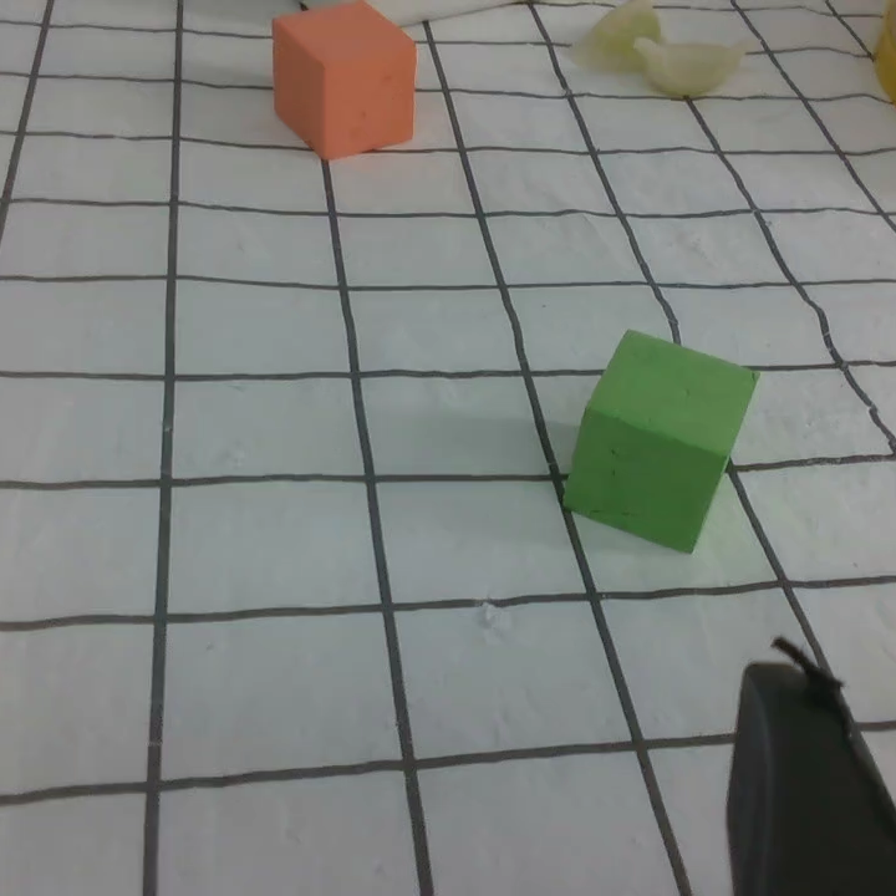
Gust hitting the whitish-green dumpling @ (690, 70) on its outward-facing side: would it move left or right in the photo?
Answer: Left
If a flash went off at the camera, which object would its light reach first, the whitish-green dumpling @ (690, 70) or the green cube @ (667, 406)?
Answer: The green cube
